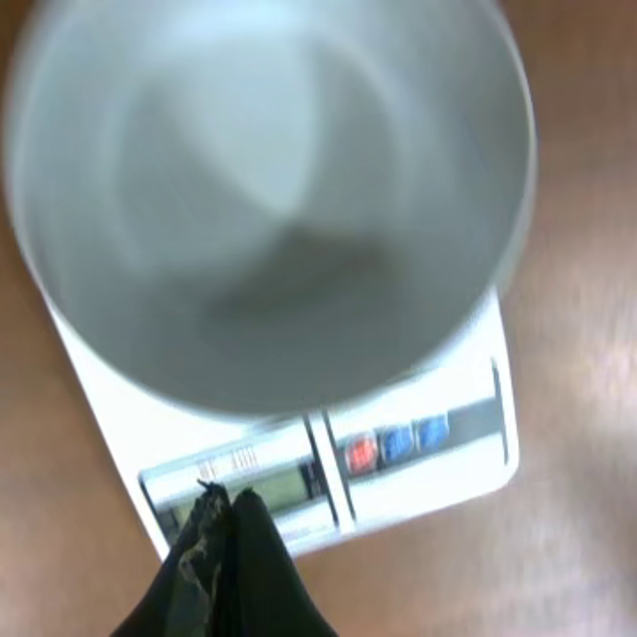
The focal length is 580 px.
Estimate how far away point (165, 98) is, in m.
0.16
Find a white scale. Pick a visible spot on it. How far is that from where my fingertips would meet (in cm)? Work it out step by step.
Where the fingertips would meet: at (236, 522), depth: about 9.5 cm
White scale: at (356, 466), depth: about 22.6 cm
Forward = object depth - fingertip depth = 22.6 - 9.5 = 13.1 cm
Right of the fingertips: about 4.6 cm
Down from the fingertips: about 2.4 cm
Distance = sqrt(forward^2 + right^2 + down^2) = sqrt(13.1^2 + 4.6^2 + 2.4^2) = 14.1 cm
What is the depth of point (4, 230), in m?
0.21
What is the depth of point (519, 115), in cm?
13.1
